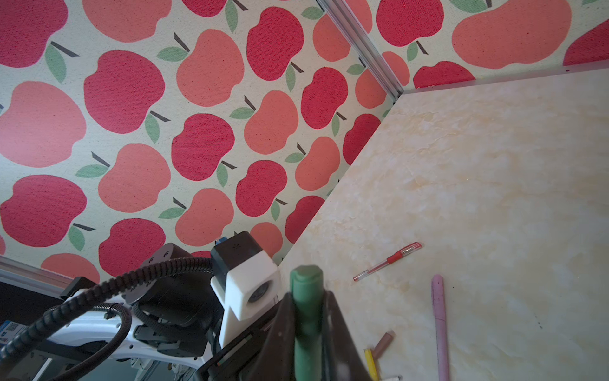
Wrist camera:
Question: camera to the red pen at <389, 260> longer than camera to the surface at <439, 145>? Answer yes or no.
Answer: No.

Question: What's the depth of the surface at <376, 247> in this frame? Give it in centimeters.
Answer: The camera is separated from the surface at <376, 247> by 45.6 centimeters.

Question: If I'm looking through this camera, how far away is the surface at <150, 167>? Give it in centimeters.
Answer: The distance between the lens and the surface at <150, 167> is 57.2 centimeters.

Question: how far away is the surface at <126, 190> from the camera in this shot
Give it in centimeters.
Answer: The surface at <126, 190> sits 56.7 centimeters from the camera.

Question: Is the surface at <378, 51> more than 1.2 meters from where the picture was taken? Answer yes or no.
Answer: No.

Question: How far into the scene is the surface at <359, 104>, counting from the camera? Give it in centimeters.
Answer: The distance between the lens and the surface at <359, 104> is 73.8 centimeters.

